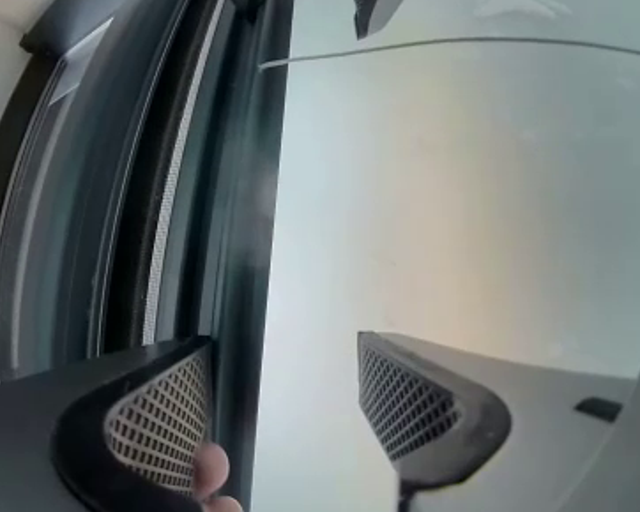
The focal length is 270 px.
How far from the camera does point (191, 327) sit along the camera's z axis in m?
0.091

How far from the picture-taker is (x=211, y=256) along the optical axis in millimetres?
93

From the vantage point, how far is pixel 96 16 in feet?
1.037

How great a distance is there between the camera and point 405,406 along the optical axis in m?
0.075

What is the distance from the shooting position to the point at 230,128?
0.316ft

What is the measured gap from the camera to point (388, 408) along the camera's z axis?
0.278 feet
